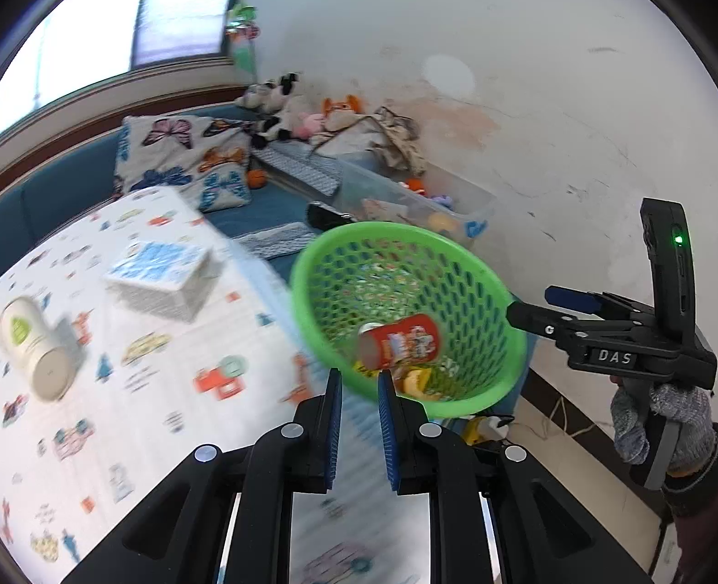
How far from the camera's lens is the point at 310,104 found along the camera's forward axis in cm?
105.7

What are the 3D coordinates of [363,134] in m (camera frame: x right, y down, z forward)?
(0.016, -0.565, 0.898)

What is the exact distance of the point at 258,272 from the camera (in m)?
0.28

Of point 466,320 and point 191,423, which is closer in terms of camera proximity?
point 191,423

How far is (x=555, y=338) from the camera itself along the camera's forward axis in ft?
0.47

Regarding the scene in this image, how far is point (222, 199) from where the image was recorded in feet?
3.01

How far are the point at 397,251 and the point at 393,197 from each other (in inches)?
14.48

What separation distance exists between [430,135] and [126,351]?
3.266 ft

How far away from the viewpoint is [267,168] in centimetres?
111.9

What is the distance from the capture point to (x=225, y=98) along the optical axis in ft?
3.80

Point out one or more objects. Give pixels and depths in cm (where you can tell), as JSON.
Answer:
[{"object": "table", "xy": [143, 408], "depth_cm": 15.4}, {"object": "white cup", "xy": [30, 344]}]

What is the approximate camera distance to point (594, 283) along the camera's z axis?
0.66 m

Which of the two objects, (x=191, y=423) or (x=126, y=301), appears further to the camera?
(x=126, y=301)

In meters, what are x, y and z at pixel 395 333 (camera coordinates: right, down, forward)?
(0.051, 0.057, 0.384)

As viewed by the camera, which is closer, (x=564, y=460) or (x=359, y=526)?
(x=359, y=526)

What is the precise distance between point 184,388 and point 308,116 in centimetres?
118.5

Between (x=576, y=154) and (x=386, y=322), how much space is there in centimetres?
72.9

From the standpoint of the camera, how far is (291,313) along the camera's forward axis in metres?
0.25
